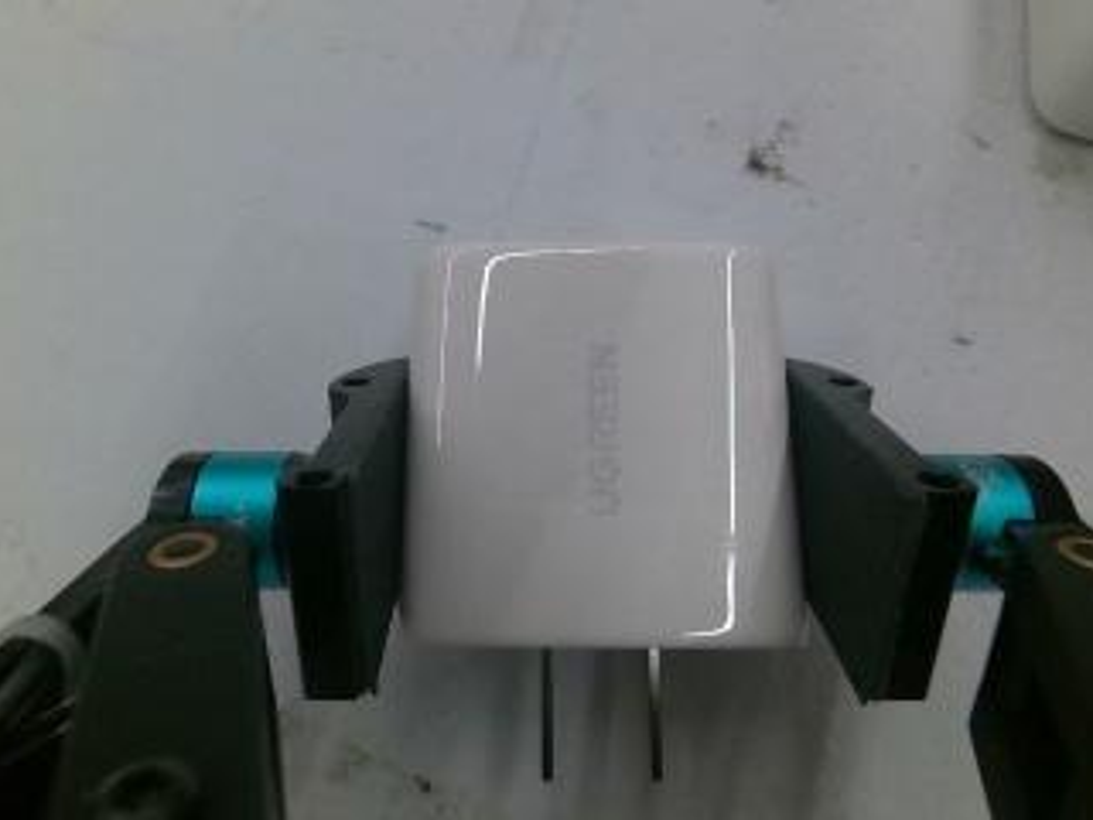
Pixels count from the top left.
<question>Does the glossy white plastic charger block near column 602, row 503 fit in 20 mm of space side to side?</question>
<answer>nope</answer>
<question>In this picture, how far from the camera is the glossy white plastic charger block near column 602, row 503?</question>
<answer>~73 mm</answer>
